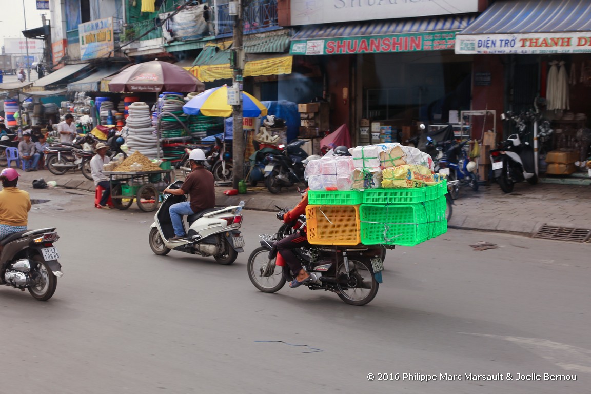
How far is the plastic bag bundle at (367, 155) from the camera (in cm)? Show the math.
Opposite edges: (349, 150), (381, 150)
Real size ≈ 30.3 cm
Apparent size = 381 - 349 = 32 px
Focal length ≈ 610 px
Distance from the camera = focal length · real size / apparent size = 610 · 30.3 / 32 = 577.6 cm
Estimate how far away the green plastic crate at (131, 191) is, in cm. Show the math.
Opposite edges: (120, 187), (139, 187)
Real size ≈ 40.1 cm
Apparent size = 139 - 120 = 19 px
Distance from the camera = focal length · real size / apparent size = 610 · 40.1 / 19 = 1287.4 cm
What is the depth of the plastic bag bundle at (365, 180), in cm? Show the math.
Opposite edges: (352, 179), (382, 179)
Real size ≈ 28.2 cm
Apparent size = 382 - 352 = 30 px
Distance from the camera = focal length · real size / apparent size = 610 · 28.2 / 30 = 573.4 cm
